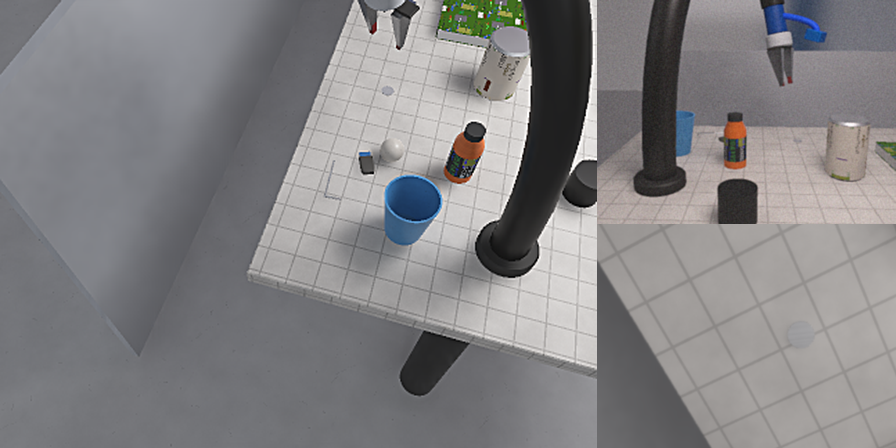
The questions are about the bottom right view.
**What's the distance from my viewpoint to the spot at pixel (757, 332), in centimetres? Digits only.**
24.5

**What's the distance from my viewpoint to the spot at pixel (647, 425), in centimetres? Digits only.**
77.4

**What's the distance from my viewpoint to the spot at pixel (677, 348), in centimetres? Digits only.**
25.9

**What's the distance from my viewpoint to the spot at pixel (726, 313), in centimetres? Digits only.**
24.8

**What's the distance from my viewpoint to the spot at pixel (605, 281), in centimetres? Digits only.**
95.2

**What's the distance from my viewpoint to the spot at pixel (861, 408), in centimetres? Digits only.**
23.5

